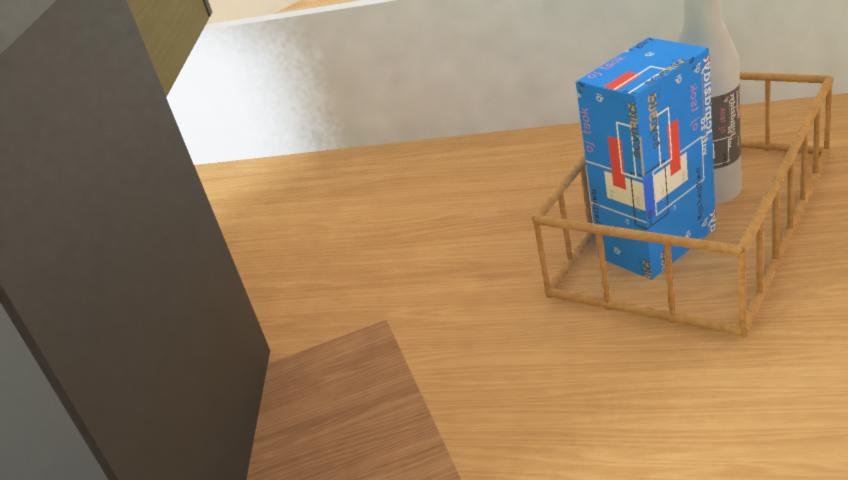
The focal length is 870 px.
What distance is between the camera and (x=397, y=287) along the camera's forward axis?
84.5 cm

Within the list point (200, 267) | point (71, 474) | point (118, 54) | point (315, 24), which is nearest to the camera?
point (71, 474)

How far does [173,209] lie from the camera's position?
63.5 centimetres

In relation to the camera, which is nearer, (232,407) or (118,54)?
(118,54)

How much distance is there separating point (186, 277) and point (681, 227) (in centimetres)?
42.7

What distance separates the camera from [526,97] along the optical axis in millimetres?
1038

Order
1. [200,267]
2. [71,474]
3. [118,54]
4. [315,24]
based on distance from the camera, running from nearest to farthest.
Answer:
[71,474] → [118,54] → [200,267] → [315,24]

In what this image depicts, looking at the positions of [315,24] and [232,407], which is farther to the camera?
[315,24]

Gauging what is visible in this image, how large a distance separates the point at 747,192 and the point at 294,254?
467mm

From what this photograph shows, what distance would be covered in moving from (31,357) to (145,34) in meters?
0.333

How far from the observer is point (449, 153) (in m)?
1.051

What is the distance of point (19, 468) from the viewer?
466 millimetres

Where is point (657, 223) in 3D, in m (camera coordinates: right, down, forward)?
(0.200, -0.014, 0.748)

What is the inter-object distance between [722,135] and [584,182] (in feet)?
0.440

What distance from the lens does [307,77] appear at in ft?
3.526

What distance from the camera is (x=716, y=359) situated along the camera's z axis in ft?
2.216

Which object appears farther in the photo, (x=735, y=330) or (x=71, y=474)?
(x=735, y=330)

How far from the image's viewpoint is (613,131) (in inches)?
28.04

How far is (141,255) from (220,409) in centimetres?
14.8

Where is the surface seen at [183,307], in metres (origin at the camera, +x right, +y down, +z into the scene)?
(-0.170, 0.048, 0.618)

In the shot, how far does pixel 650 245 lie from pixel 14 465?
20.35 inches

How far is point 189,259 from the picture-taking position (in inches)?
25.48

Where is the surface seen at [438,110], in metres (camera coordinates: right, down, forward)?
(0.018, -0.159, 1.069)
